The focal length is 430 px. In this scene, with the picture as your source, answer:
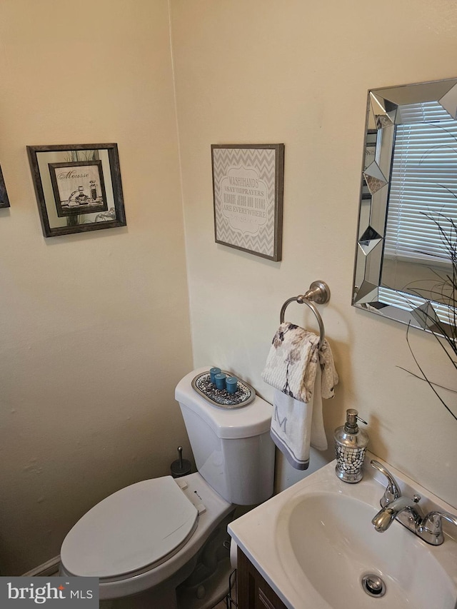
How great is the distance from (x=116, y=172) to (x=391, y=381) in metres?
1.10

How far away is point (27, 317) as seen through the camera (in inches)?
56.3

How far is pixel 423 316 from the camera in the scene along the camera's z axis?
905 millimetres

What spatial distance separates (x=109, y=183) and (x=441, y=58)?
1052 mm

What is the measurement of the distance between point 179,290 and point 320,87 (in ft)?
3.22

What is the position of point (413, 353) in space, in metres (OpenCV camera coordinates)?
(0.41, 0.11, 0.95)

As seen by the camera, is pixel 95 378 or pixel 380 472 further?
pixel 95 378

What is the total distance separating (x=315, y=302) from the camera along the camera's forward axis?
3.81 feet

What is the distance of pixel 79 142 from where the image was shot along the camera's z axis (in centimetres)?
138

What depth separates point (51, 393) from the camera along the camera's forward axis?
156 cm

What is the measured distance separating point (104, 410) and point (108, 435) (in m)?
0.12

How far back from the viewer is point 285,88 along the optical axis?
1100 millimetres

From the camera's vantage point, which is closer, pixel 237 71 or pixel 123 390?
pixel 237 71

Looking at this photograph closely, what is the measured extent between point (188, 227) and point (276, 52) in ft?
2.41

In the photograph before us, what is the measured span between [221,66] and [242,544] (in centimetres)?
131

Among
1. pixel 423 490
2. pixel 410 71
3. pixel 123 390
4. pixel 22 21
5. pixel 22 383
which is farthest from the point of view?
pixel 123 390

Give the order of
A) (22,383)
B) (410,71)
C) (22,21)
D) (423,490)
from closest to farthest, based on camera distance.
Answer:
(410,71), (423,490), (22,21), (22,383)

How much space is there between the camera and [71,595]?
129 cm

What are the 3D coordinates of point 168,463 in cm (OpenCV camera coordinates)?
(-28, 75, 200)

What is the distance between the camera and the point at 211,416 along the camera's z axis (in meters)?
1.43

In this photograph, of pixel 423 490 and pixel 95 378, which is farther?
pixel 95 378

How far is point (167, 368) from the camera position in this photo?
185cm

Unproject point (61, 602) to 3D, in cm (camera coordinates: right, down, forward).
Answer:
(-51, 91, 129)
